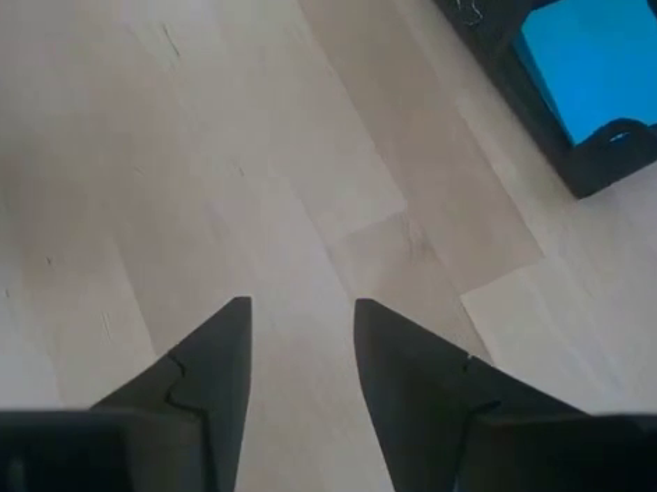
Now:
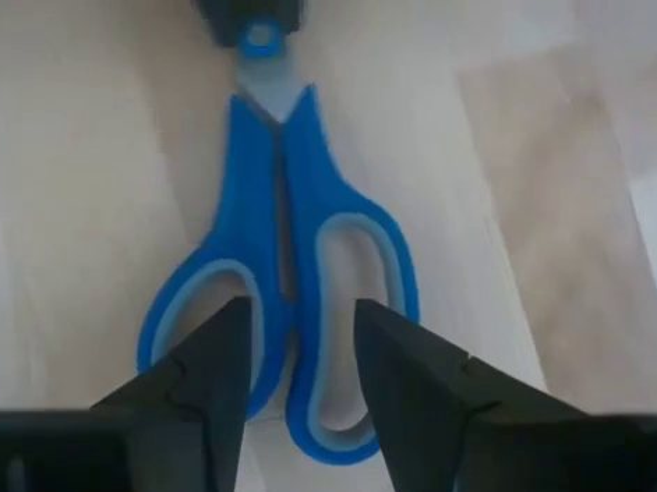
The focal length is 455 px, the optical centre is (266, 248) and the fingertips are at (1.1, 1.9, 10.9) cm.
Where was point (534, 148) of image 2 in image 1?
[386, 283]
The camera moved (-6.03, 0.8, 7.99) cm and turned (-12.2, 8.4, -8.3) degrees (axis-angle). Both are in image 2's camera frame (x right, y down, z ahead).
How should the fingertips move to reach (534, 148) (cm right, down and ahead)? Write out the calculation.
In image 1: (386, 283)
Lens distortion: small
With the camera's turn undone = (386, 283) rotated by (12.2, -8.4, 8.3) degrees = (318, 198)
Shift in x = 318 - 534 = -216 px
Pixels from centre = 318 - 266 = 52 px
Depth = (focal length * move right - pixels from centre * move ahead) / shift = (455 * (-6.03) - 52 * 7.99) / (-216) = (-2743.65 - 415.48) / (-216) = -3159.13 / (-216) = 14.6 cm
Right of the camera = (x - centre x) * depth / focal length = (534 - 266) * 14.6 / 455 = 8.6 cm
Down from the camera = (y - centre y) * depth / focal length = (148 - 248) * 14.6 / 455 = -3.2 cm
From the fingertips = (right, down, depth) - fingertips = (8.6, -3.2, 14.6) - (1.1, 1.9, 10.9) = (7.5, -5.1, 3.7) cm
Between the fingers? no
